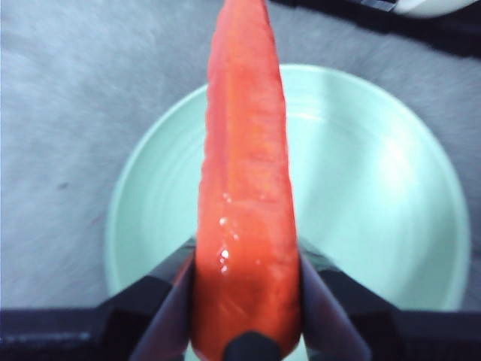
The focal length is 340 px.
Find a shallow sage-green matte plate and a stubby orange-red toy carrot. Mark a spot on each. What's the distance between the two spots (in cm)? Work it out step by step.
Shallow sage-green matte plate: pixel (379, 201), depth ≈ 20.9 cm
Stubby orange-red toy carrot: pixel (246, 283), depth ≈ 9.0 cm
Offset in the image plane ≈ 8.3 cm
Depth offset = 20.9 - 9.0 = 11.9 cm
Straight-line distance = sqrt(offset in the image plane^2 + depth offset^2) = sqrt(8.3^2 + 11.9^2) = 14.5 cm
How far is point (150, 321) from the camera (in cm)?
6.6
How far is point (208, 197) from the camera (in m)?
0.105
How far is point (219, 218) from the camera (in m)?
0.098
